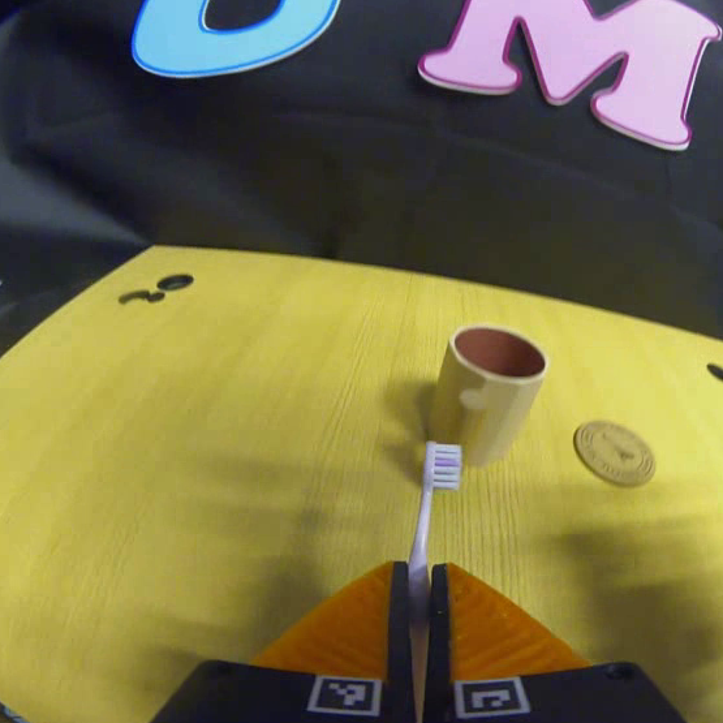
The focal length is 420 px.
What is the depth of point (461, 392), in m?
0.294
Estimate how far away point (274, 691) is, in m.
0.059
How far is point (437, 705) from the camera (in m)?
0.063
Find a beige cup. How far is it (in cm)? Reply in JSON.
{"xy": [498, 399], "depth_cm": 28.6}
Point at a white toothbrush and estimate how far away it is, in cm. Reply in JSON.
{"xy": [440, 477], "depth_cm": 16.9}
